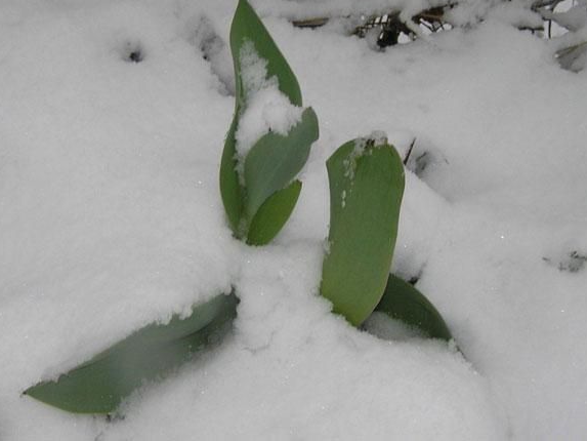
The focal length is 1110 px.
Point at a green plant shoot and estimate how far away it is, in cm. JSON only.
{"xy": [271, 153], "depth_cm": 52.6}
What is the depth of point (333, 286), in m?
0.52
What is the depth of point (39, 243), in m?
0.55
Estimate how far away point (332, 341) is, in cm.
52.4
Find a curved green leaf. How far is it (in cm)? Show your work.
Pixel: (137, 360)
Edge pixels: (47, 403), (236, 309)
Size in pixels = sqrt((236 - 47)^2 + (403 - 309)^2) = 211 px
Actual size: about 9.4 cm
Distance from the camera = focal length * actual size / size in pixels = 1110 * 9.4 / 211 = 49.5 cm
